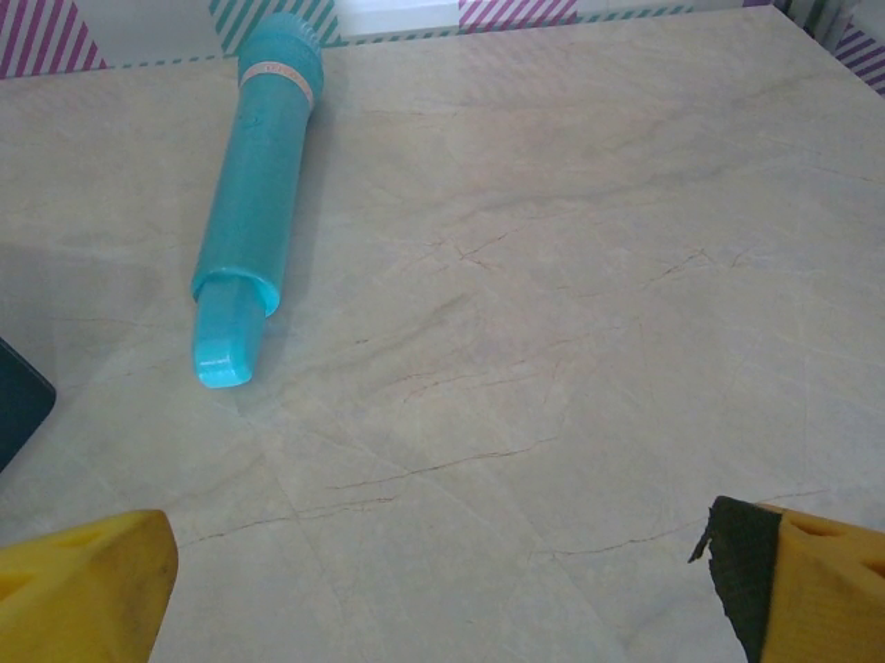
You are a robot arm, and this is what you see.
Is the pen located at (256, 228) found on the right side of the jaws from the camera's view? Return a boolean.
false
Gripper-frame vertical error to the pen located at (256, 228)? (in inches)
The up/down move of the end effector in its own frame that lines it up with the pen located at (256, 228) is 0.7 in up.
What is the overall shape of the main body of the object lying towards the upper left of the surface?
Its main body is a long cylinder.
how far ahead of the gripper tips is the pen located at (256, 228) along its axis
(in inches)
In the pointing direction, the distance still to close between the jaws and the pen located at (256, 228) is 5.4 in.
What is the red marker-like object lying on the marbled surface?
It is turquoise, not red.
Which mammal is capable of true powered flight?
The bat.
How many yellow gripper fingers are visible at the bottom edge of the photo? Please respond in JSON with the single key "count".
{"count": 2}
